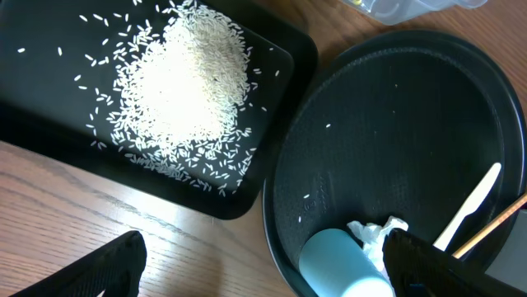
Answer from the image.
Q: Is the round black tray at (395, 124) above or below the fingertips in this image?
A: Above.
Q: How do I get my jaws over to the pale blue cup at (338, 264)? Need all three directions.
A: Right 6.9 cm / down 13.6 cm / forward 10.8 cm.
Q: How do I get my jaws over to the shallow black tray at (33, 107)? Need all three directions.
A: Left 20.4 cm / up 0.2 cm / forward 15.4 cm.
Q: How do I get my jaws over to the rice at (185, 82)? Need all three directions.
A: Left 7.7 cm / up 1.6 cm / forward 18.8 cm.
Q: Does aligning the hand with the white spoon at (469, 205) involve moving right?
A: Yes.
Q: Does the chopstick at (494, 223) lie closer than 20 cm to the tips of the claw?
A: No.
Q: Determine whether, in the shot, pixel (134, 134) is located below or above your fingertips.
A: Above.
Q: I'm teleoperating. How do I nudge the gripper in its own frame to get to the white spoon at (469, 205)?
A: Right 27.6 cm / down 15.4 cm / forward 21.7 cm.
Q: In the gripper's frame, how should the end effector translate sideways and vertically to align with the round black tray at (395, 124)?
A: Right 15.5 cm / down 4.1 cm.
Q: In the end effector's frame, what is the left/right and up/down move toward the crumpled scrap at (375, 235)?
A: Right 12.9 cm / down 15.7 cm.
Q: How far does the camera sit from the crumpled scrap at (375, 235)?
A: 31.3 cm.
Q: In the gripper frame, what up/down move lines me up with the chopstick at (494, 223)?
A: Down 17.6 cm.
